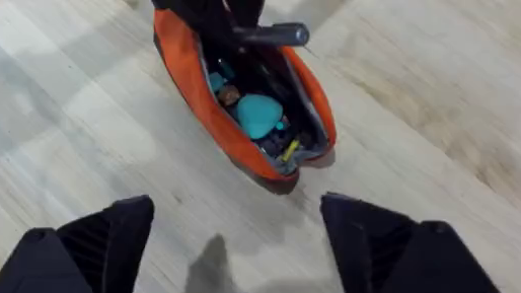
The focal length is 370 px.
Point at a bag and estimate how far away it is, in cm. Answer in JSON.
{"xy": [246, 82], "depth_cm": 35.9}
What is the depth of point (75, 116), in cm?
40.7
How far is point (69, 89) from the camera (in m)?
0.41
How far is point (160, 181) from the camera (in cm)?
38.2
